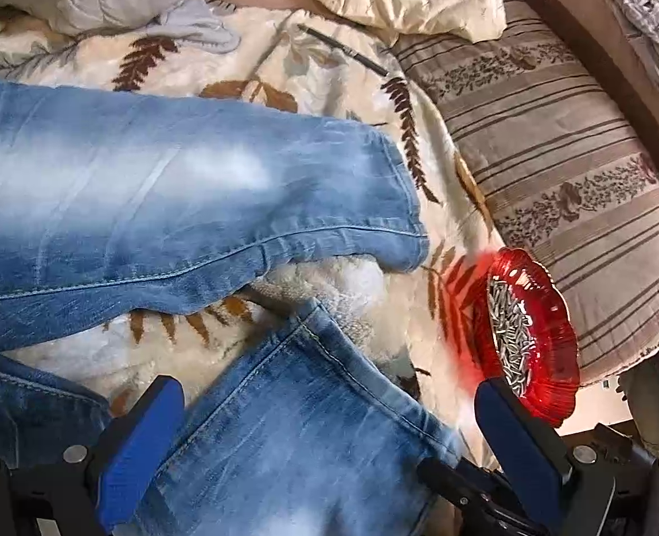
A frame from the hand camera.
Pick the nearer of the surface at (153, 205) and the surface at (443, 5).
That's the surface at (153, 205).
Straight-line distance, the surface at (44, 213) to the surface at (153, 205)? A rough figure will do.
I get 0.07m.
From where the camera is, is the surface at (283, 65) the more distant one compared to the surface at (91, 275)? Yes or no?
yes
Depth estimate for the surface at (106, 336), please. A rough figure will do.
About 0.17m from the camera.
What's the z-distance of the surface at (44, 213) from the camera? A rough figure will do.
Looks like 0.16m.
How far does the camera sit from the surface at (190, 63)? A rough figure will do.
Depth: 0.29m.
